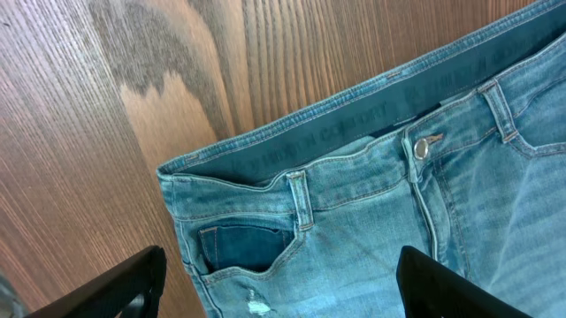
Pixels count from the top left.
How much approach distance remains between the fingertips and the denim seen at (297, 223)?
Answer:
About 10.8 centimetres.
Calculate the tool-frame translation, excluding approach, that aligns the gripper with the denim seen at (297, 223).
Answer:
Right by 1.1 centimetres and down by 7.1 centimetres.
